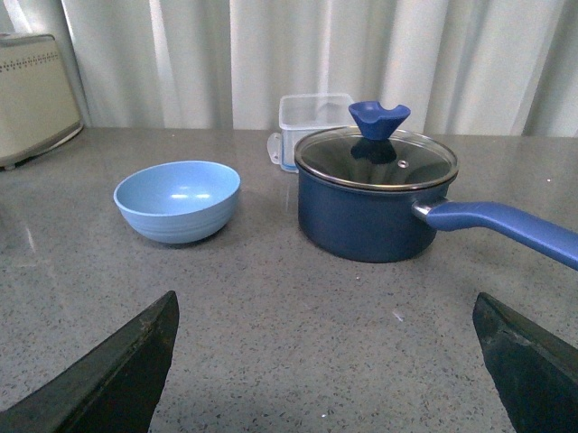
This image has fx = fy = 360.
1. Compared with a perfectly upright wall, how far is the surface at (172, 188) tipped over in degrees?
28
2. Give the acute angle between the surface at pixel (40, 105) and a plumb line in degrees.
0
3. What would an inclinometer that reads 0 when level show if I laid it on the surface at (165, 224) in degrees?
72
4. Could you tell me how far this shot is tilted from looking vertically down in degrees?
59
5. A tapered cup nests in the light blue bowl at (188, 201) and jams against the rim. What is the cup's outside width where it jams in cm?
12.7
